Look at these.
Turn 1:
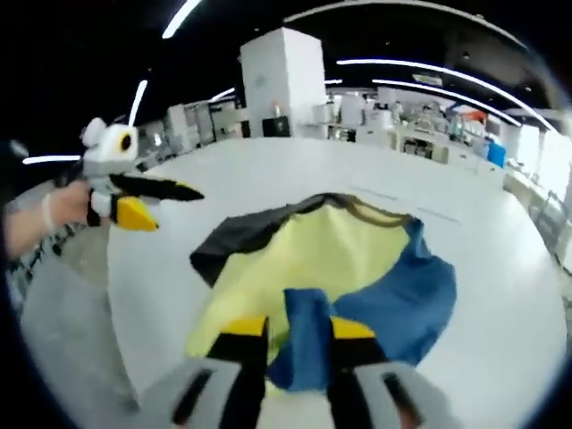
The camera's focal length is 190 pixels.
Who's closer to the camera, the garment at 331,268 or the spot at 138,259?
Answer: garment at 331,268
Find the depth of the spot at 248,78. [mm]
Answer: 2374
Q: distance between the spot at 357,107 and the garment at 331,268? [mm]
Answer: 2461
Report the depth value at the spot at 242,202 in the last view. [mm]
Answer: 429
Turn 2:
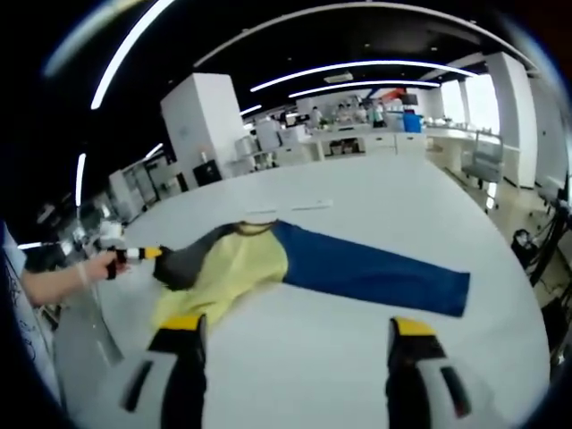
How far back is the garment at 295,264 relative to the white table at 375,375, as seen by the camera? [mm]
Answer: 201
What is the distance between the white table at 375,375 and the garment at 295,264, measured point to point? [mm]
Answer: 242
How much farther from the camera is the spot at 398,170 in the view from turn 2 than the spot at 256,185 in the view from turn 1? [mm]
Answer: 157
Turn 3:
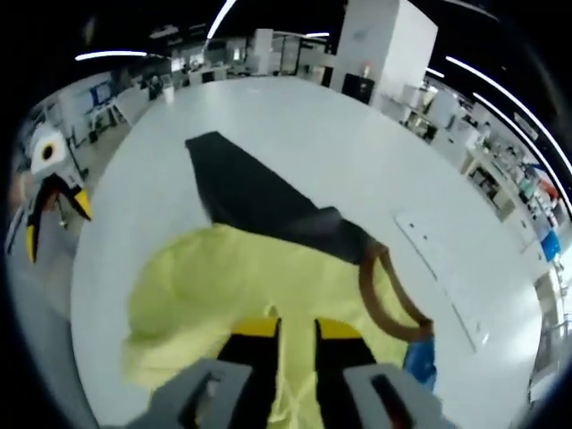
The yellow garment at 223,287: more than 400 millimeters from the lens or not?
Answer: no
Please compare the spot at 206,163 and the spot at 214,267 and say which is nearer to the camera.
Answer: spot at 214,267
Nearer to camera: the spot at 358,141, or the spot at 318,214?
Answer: spot at 318,214
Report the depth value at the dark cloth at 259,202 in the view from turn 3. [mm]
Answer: 268
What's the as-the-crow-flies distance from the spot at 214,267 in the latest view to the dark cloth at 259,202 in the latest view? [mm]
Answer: 116
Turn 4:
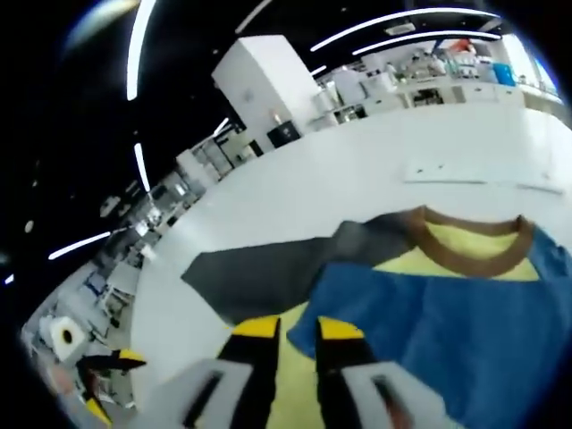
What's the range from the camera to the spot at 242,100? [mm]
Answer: 2467
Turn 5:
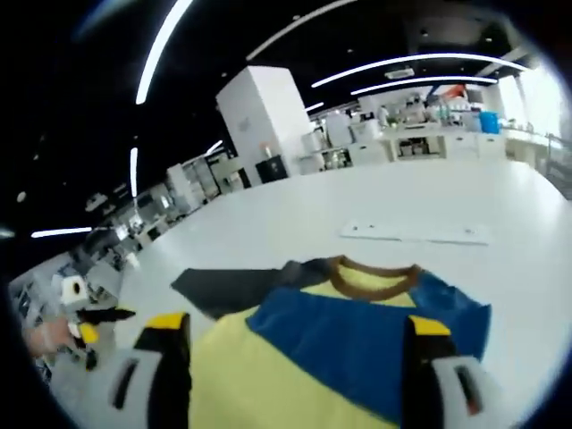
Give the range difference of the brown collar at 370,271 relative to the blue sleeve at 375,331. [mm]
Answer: 88
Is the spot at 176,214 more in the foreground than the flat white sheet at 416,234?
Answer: no
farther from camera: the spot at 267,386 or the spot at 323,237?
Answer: spot at 323,237
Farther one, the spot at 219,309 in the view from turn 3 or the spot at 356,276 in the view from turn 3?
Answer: spot at 356,276 in the view from turn 3
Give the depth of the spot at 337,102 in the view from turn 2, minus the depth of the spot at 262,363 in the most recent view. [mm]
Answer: 5306
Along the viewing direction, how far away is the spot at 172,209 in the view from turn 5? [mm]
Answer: 5220
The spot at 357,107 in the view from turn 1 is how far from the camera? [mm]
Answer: 1931
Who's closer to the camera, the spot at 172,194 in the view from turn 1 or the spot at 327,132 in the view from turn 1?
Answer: spot at 172,194 in the view from turn 1
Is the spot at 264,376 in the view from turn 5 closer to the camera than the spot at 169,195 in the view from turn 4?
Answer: yes
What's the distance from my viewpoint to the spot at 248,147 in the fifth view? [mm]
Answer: 2917
